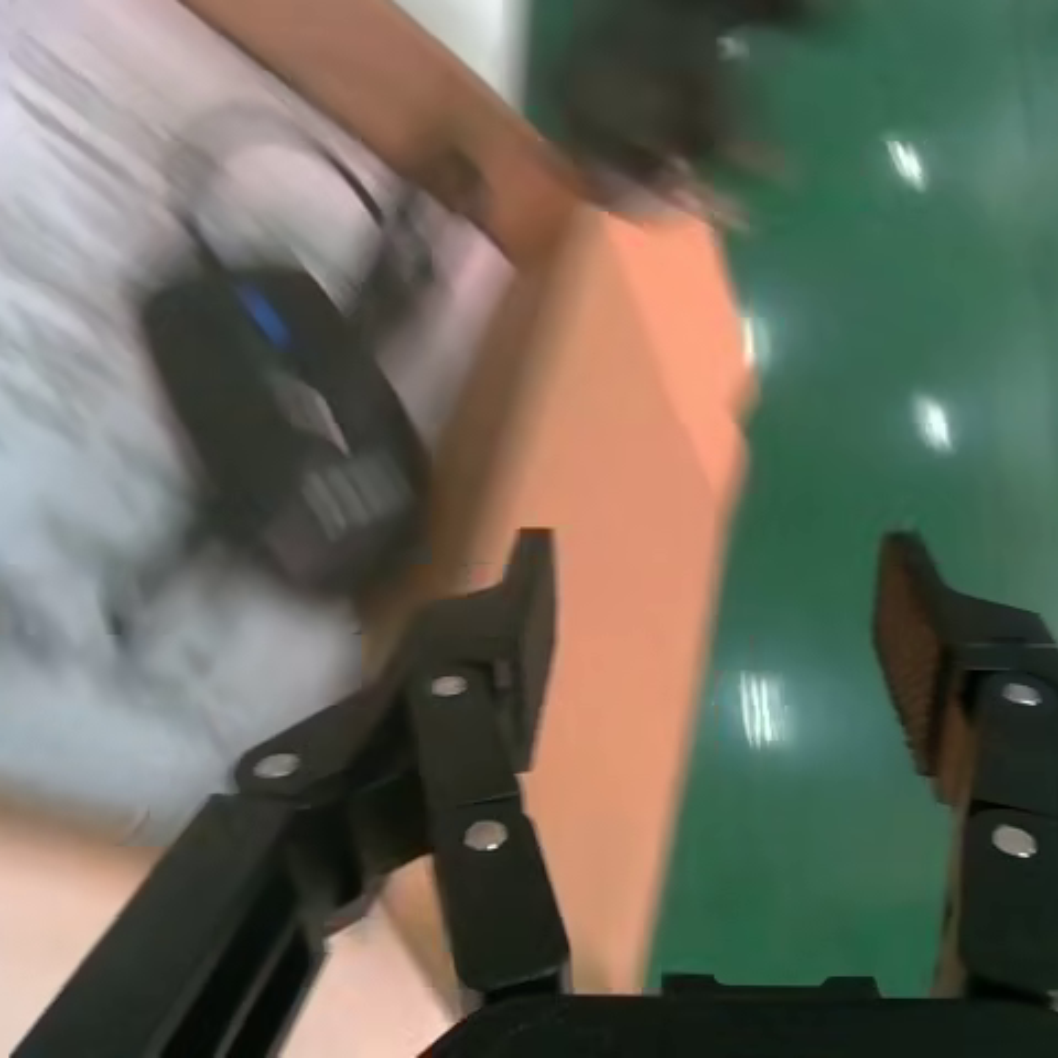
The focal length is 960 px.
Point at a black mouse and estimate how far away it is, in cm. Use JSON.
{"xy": [289, 455], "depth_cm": 25.9}
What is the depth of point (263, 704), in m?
0.263
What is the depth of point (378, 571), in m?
0.275
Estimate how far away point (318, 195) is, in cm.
30.2
